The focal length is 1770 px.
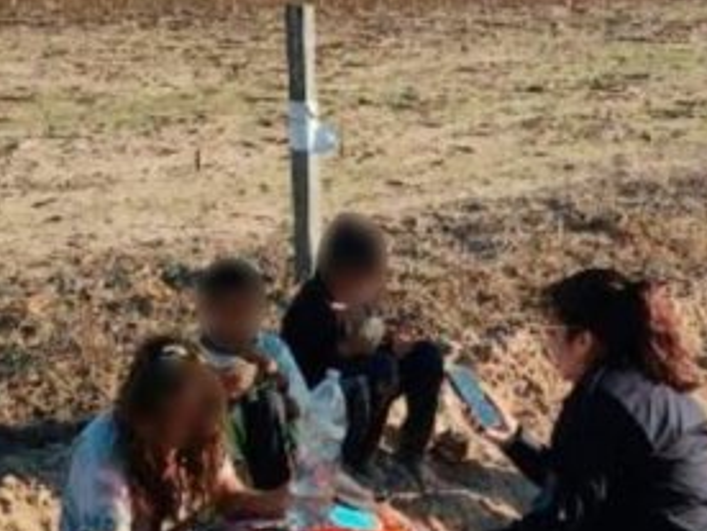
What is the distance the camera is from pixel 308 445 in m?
5.38

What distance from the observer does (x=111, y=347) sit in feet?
23.7

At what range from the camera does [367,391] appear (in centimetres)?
585

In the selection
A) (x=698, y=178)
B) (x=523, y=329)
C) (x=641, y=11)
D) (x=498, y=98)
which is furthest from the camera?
(x=641, y=11)

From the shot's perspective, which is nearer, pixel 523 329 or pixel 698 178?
pixel 523 329

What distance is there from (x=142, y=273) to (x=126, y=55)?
633 inches

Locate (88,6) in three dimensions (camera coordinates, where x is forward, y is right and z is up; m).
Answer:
(37.16, -5.48, 5.35)

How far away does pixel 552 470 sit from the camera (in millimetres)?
4483

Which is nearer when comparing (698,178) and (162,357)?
(162,357)

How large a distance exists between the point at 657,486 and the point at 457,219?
603cm

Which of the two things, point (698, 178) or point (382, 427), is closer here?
point (382, 427)

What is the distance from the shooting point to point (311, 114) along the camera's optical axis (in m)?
7.12

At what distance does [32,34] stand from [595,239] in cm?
2033

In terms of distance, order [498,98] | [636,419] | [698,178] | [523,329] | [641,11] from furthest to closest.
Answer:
[641,11], [498,98], [698,178], [523,329], [636,419]

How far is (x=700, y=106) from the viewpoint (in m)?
18.5

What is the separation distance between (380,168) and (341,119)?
3344mm

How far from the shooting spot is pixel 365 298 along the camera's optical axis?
5860 mm

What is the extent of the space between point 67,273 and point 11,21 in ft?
76.4

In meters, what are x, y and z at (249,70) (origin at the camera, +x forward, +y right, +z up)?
(22.07, -1.28, 2.41)

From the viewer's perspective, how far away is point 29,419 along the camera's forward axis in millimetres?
6614

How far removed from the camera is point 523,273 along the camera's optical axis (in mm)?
8541

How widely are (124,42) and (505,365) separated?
67.7 feet

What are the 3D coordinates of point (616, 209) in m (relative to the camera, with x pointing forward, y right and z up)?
(10.23, 1.52, 0.33)
